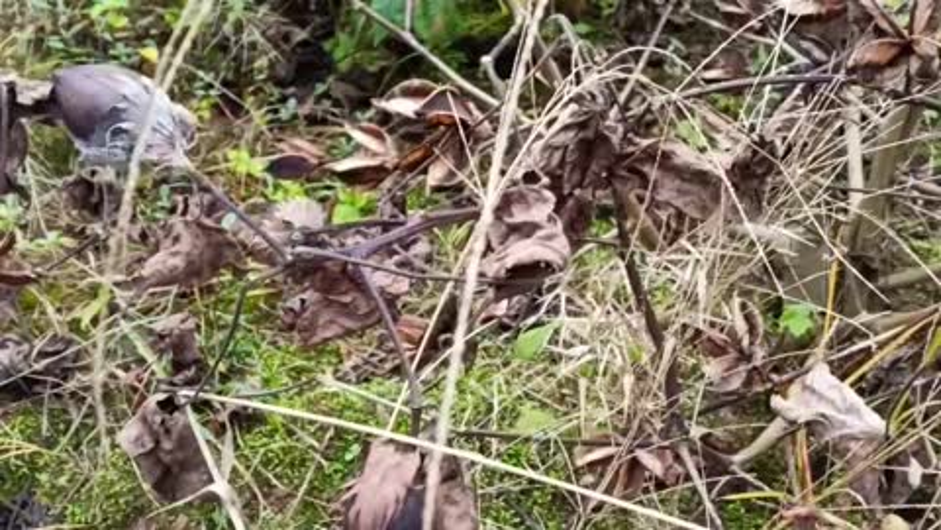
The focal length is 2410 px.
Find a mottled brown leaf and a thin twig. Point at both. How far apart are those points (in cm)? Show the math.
Mottled brown leaf: at (838, 423), depth ≈ 114.3 cm
Thin twig: at (398, 352), depth ≈ 110.6 cm
Gap across the image ≈ 21.0 cm
Depth gap = 114.3 - 110.6 = 3.7 cm
Total distance = sqrt(gap across the image^2 + depth gap^2) = sqrt(21.0^2 + 3.7^2) = 21.3 cm
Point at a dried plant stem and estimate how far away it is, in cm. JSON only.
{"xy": [877, 201], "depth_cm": 136.8}
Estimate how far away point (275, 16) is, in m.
1.80
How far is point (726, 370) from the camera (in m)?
1.25
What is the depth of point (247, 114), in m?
1.73
